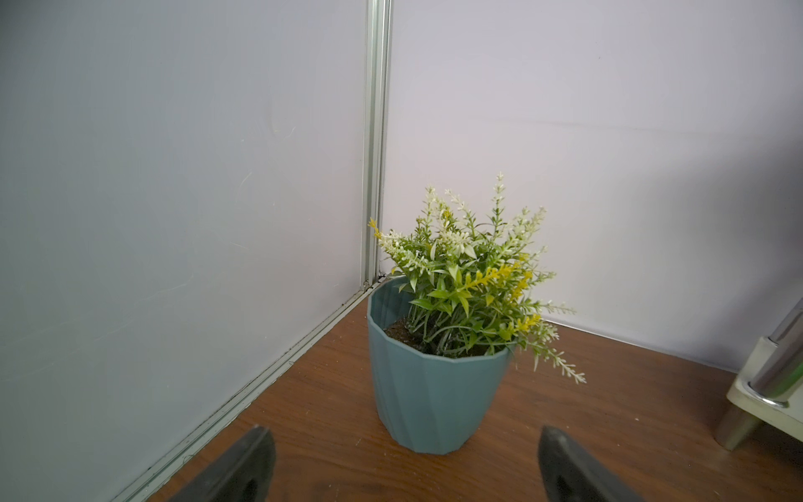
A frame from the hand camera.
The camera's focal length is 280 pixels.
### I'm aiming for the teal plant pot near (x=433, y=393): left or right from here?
Right.

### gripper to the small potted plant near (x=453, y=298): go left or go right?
Right.

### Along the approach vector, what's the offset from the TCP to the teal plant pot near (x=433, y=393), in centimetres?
~8.9 cm.

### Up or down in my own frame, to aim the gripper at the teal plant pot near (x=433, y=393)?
Down.

